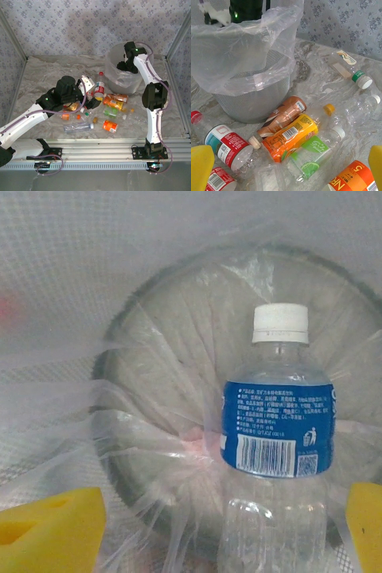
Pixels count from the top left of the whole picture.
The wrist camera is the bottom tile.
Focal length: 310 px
jaw tips to the blue-label bottle @ (278, 430) forward along the tool axis:
5.9 cm
left or right from the fingertips to the blue-label bottle @ (278, 430):
right
